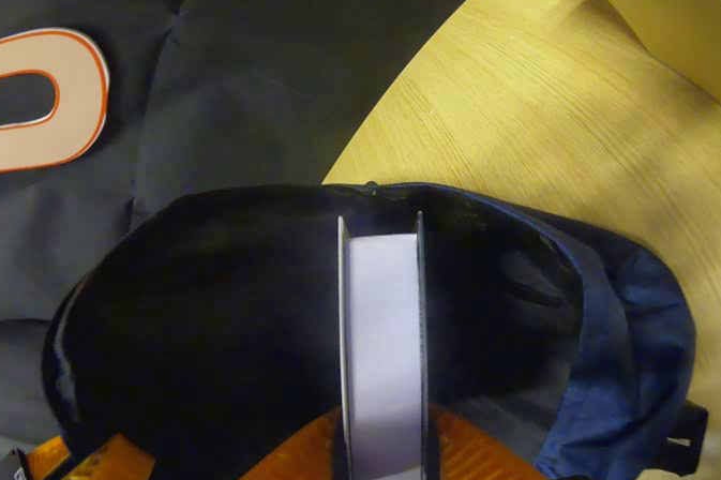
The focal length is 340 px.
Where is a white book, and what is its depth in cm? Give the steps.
Pixel: (380, 258)
Endpoints: (342, 382), (426, 380)
Apparent size = √((426 - 342)² + (382 - 380)²) = 84 px
Actual size ≈ 3.2 cm
Distance from the camera = focal length · actual size / apparent size = 340 · 3.2 / 84 = 13.0 cm
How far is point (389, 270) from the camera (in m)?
0.139
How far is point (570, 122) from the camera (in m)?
0.245
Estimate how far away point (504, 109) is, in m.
0.303
